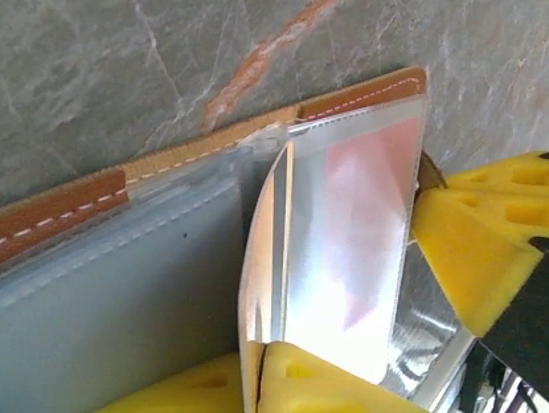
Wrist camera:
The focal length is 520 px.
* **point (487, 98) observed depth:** 21.3 cm
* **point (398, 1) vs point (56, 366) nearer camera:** point (56, 366)
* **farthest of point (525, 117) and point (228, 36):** point (525, 117)
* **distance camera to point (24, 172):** 6.4 cm
